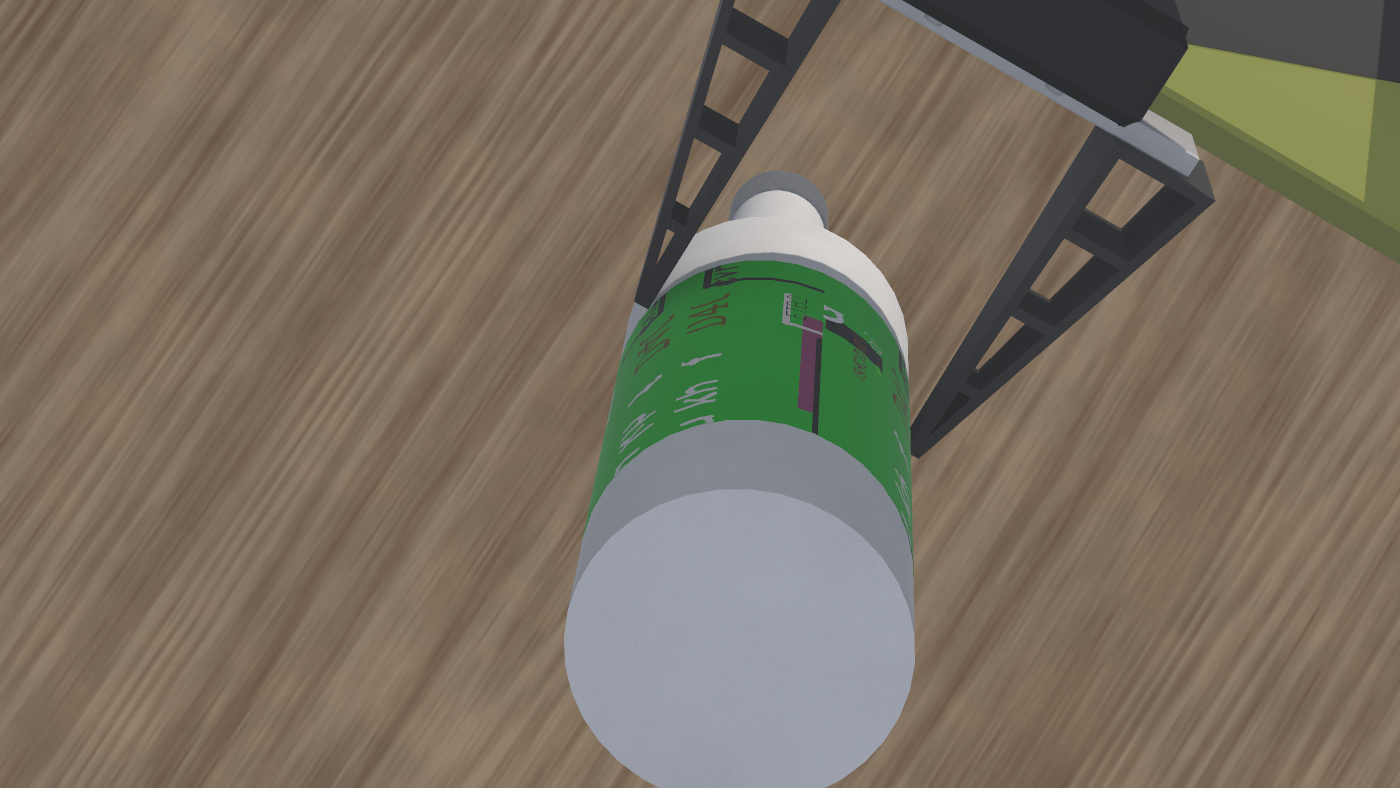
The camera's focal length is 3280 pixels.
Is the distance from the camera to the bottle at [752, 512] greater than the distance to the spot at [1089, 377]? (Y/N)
N

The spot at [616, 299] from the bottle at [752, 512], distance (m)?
1.07 m

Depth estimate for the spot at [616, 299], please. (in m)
1.76 m

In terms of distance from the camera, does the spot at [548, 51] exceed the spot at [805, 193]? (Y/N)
Y

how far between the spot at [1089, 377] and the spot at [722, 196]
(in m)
0.22 m

